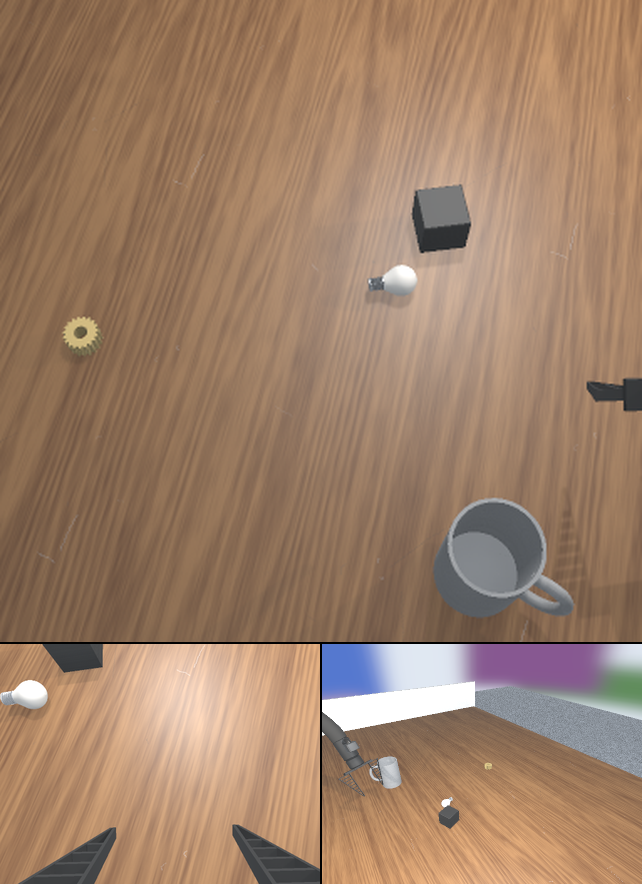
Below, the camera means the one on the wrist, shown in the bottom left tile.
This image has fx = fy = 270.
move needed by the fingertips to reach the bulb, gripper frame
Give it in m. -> 0.149m to the left; 0.087m up; 0.144m forward
